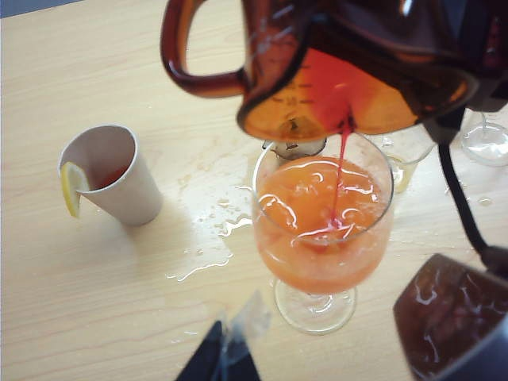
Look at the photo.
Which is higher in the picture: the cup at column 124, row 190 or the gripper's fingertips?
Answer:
the cup at column 124, row 190
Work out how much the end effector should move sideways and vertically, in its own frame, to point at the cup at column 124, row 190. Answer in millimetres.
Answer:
116 millimetres to the left and 78 millimetres down
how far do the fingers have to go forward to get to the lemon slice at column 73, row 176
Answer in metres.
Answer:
0.207 metres
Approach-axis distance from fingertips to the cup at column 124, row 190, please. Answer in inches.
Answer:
8.7 inches
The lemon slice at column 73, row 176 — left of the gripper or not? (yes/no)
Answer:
yes
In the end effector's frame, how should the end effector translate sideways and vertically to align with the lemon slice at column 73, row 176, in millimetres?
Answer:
151 millimetres to the left and 58 millimetres down
